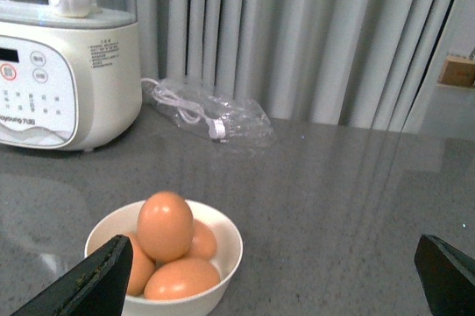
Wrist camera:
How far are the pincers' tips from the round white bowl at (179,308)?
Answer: 15.3 centimeters
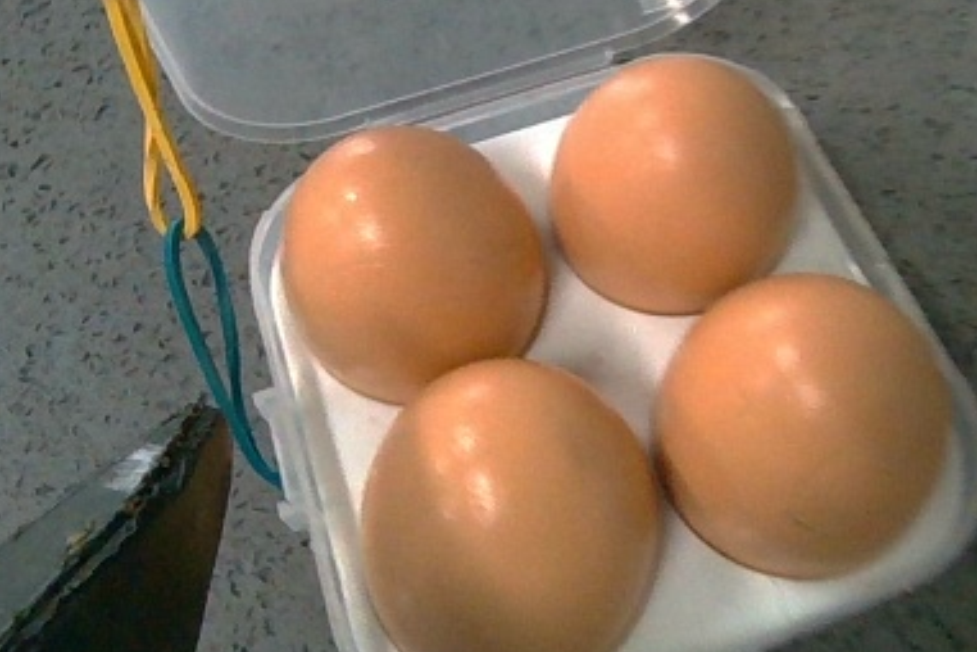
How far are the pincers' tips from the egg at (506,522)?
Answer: 3.4 centimeters
